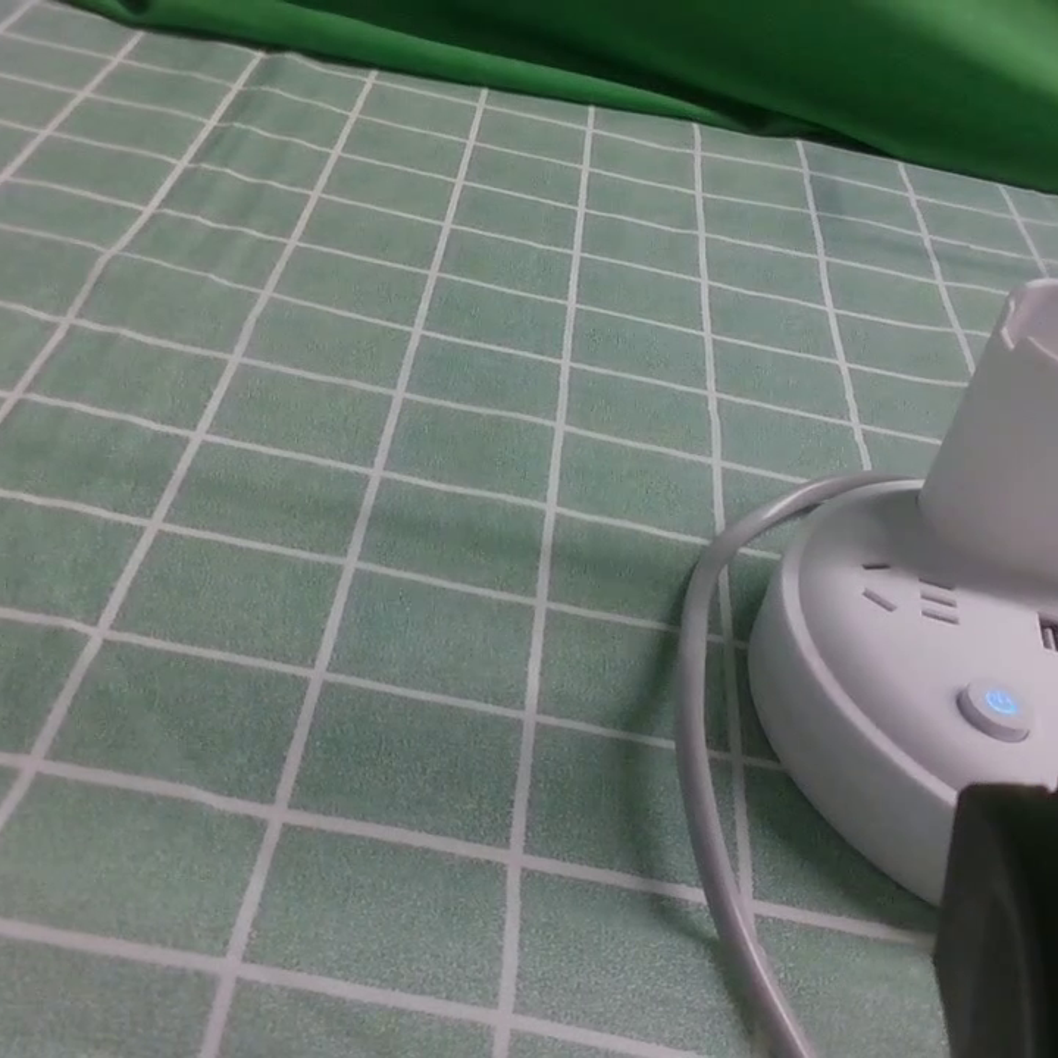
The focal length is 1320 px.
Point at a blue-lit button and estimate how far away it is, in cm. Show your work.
Pixel: (994, 710)
Edges: (960, 692), (1031, 728)
Size in pixels = √((1031 − 960)² + (728 − 692)²) = 80 px
Physical size ≈ 1.6 cm
Depth = focal length × physical size / size in pixels = 1320 × 1.6 / 80 = 26.4 cm
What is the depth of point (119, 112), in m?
0.509
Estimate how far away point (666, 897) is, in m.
0.274
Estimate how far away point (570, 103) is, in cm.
60.0
